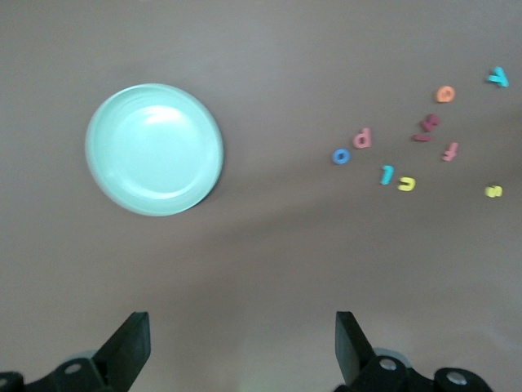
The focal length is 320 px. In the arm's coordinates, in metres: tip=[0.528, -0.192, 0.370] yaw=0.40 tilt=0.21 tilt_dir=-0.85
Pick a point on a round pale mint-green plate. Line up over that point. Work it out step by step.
Round pale mint-green plate: at (154, 150)
Going straight down, the gripper lands at: (241, 173)
Offset right in the picture ≈ -0.135 m
Offset up in the picture ≈ 0.044 m
Picture right, in the arm's axes = (cos(yaw), sin(yaw)) = (cos(0.40), sin(0.40)) = (0.921, 0.389)
Picture up, in the arm's axes = (-sin(yaw), cos(yaw)) = (-0.389, 0.921)
Move = offset right * picture right + offset up * picture up = -0.135 * (0.921, 0.389) + 0.044 * (-0.389, 0.921) = (-0.141, -0.012) m
New position = tip + move = (0.528, -0.192) + (-0.141, -0.012) = (0.387, -0.204) m
Distance to move = sqrt((-0.141)^2 + (-0.012)^2) = 0.142 m
Already lined up (within 0.02 m)? 0.142 >= 0.02, so no
